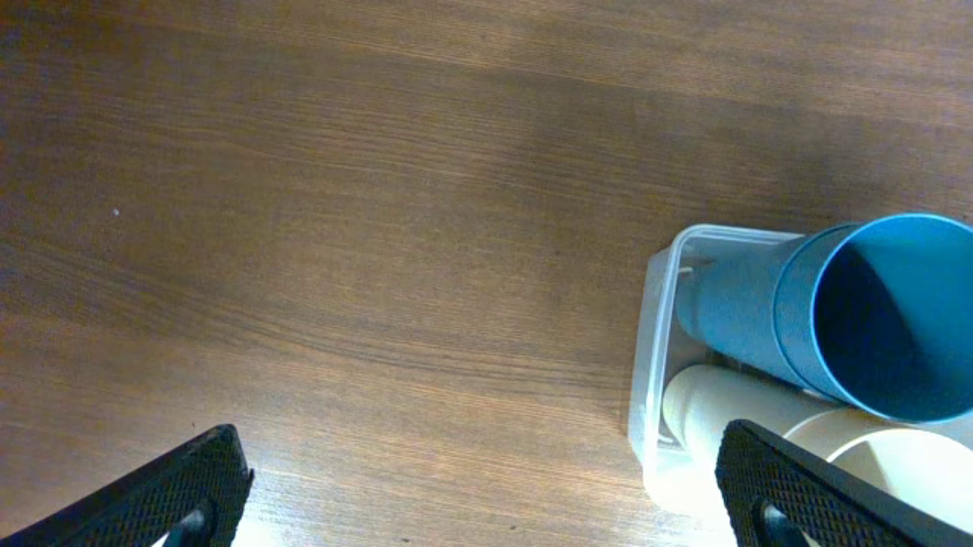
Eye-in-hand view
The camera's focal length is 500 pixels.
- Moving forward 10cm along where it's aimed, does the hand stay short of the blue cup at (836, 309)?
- Yes
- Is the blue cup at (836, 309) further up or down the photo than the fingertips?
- Up
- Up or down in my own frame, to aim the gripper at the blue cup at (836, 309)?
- Down
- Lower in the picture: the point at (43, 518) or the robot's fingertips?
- The point at (43, 518)
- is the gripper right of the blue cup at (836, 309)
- No
